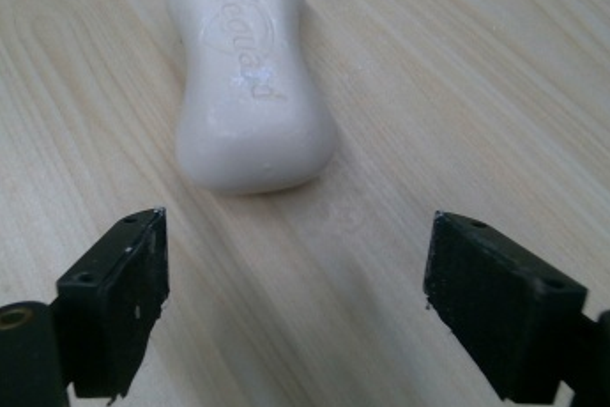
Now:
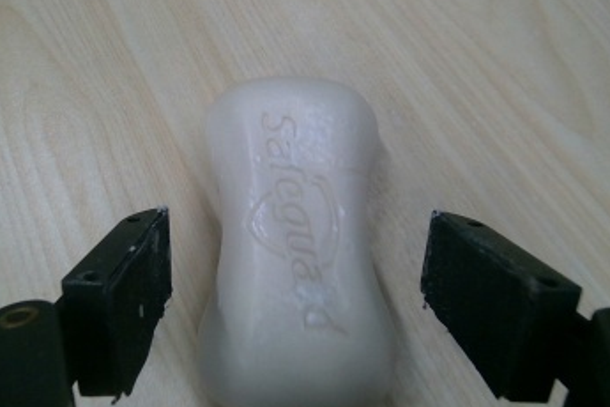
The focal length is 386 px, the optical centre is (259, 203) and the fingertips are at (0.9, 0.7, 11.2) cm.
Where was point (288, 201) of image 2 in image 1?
[232, 18]
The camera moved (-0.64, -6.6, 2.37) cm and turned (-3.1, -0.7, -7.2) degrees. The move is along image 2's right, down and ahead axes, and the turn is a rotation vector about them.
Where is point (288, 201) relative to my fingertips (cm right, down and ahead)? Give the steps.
Same point in image 1: (232, 18)
Lens distortion: small
Corrected for the turn = (232, 18) rotated by (3.1, 0.7, 7.2) degrees = (261, -10)
Disparity in y = -10 - 201 = -211 px
Pixels from centre = -10 - 203 = -213 px
Depth = (focal length × move down - pixels from centre × move ahead) / disparity = (386 × (-6.6) - (-213) × 2.37) / (-211) = (-2547.6 - (-504.81)) / (-211) = -2042.79 / (-211) = 9.7 cm
Right of the camera = (x - centre x) × depth / focal length = (288 - 259) × 9.7 / 386 = 0.7 cm
Down from the camera = (y - centre y) × depth / focal length = (201 - 203) × 9.7 / 386 = -0.1 cm
Offset = (right, down, depth) - fingertips = (0.7, -0.1, 9.7) - (0.9, 0.7, 11.2) = (-0.2, -0.8, -1.5) cm
Between the fingers? maybe
